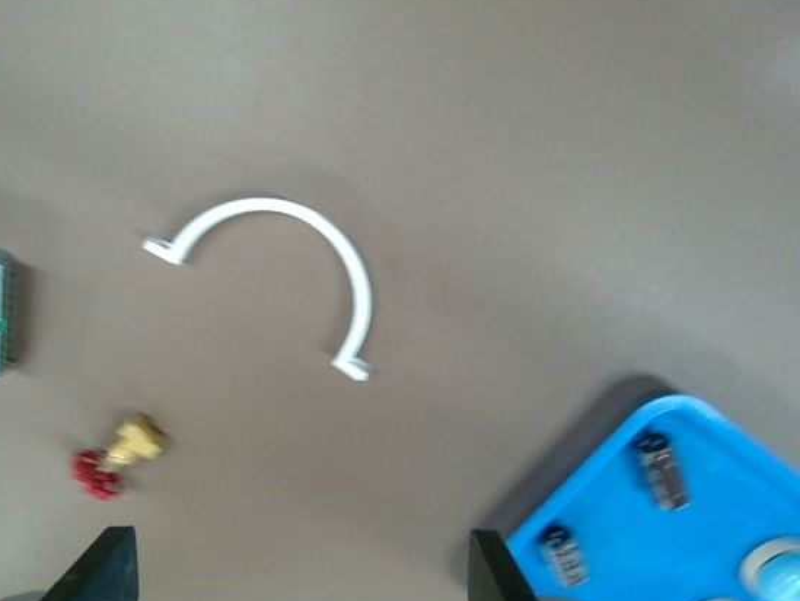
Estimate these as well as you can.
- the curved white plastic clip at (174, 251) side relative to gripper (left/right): left
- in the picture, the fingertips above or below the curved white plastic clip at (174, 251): below
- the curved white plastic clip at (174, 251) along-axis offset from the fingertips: 0.276 m
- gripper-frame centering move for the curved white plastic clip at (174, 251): left 0.115 m and up 0.110 m
